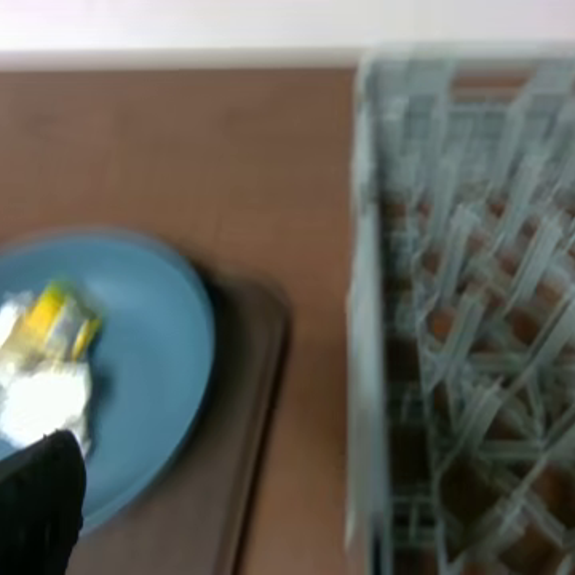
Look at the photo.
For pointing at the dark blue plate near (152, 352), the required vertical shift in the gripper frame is down.
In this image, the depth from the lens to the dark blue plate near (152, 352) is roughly 35 cm.
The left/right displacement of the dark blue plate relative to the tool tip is 12 cm to the left.
